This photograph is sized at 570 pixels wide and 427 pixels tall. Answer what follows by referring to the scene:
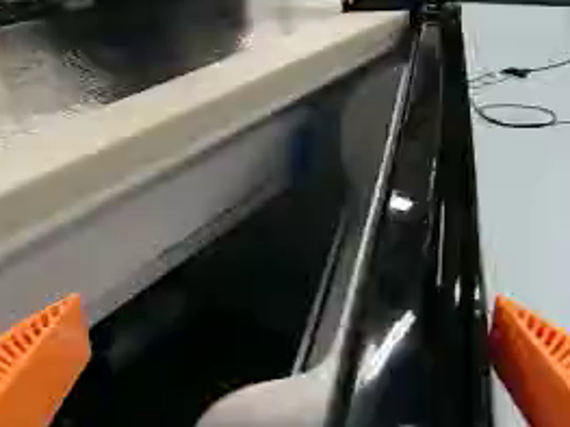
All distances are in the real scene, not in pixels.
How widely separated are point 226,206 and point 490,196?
141.0cm

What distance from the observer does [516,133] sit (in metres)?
2.041

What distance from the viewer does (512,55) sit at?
2.901 meters

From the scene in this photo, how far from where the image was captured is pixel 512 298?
125.2 centimetres

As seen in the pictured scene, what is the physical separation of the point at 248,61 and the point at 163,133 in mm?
108

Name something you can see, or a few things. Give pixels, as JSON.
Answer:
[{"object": "fridge door", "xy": [415, 376]}]

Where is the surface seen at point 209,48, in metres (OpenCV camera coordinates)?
(-0.056, -0.123, 0.381)

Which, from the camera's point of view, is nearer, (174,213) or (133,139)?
(133,139)

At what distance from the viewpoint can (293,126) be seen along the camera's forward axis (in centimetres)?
50.7

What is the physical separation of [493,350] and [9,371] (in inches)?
6.00

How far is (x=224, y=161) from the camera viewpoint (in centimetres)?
42.0

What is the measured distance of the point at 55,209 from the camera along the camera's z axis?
0.228 m

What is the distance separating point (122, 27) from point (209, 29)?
9.4cm

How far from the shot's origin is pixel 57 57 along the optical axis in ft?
1.268

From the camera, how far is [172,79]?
1.052 ft

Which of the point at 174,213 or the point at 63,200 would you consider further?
the point at 174,213

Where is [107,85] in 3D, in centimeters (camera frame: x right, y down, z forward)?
(-10.9, -7.9, 31.8)
